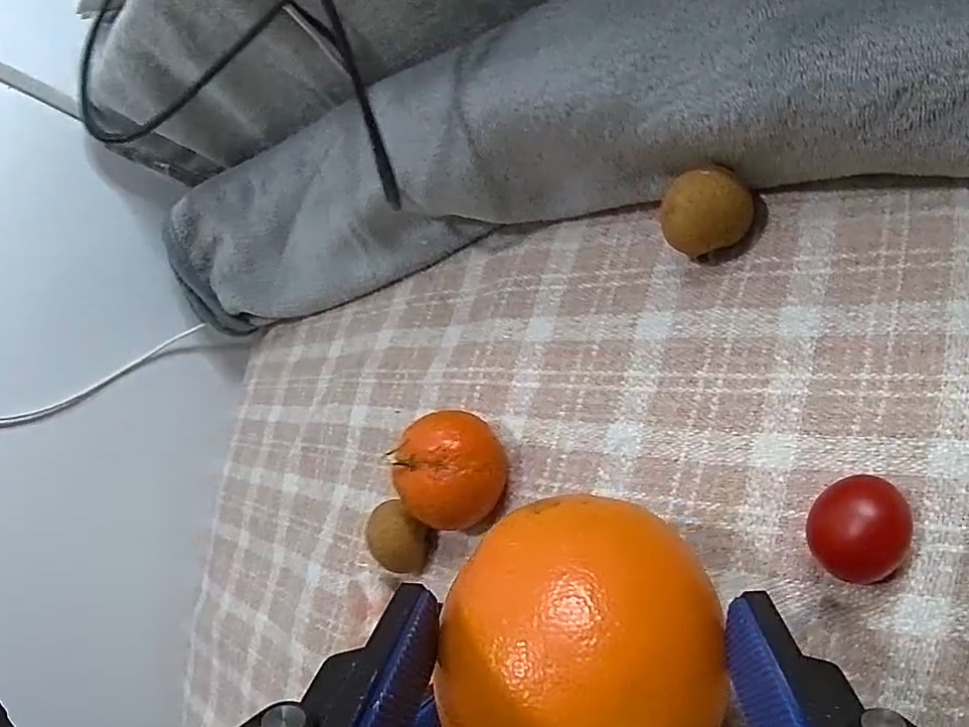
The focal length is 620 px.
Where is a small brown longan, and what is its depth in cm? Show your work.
Position in the image: (395, 537)
Edges: (370, 514), (425, 565)
Apparent span = sqrt((425 - 370)^2 + (565 - 514)^2) = 75 px
Actual span: about 2.8 cm
Distance = focal length * actual span / apparent span = 620 * 2.8 / 75 = 23.1 cm
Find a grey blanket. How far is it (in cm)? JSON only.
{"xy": [635, 68], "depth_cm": 15.8}
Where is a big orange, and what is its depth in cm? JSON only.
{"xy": [580, 687], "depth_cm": 10.7}
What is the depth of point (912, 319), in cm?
14.7
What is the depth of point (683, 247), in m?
0.183
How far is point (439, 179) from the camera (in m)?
0.223
